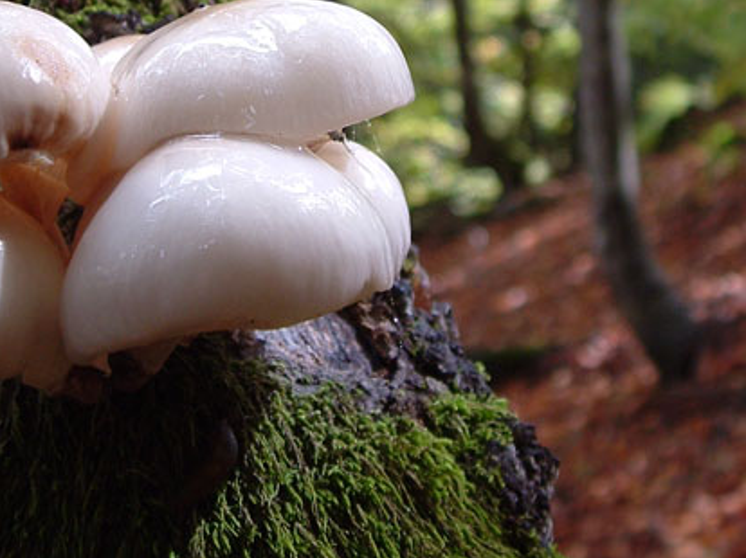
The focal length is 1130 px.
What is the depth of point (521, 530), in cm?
24.2
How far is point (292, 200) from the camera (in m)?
0.209
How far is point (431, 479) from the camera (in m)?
0.234
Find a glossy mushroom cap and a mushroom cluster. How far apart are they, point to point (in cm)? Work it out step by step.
Glossy mushroom cap: at (220, 247), depth: about 20.5 cm
Mushroom cluster: at (112, 146), depth: about 22.3 cm
Gap across the image: about 2.9 cm
Depth gap = 22.3 - 20.5 = 1.8 cm
Total distance = sqrt(gap across the image^2 + depth gap^2) = sqrt(2.9^2 + 1.8^2) = 3.4 cm
